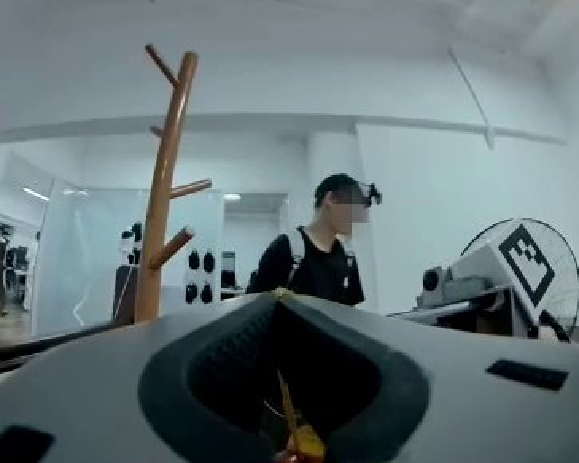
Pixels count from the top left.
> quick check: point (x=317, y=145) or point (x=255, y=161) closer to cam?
That's point (x=317, y=145).
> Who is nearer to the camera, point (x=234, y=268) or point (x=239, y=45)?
point (x=239, y=45)
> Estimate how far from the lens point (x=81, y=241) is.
That's 291 cm.
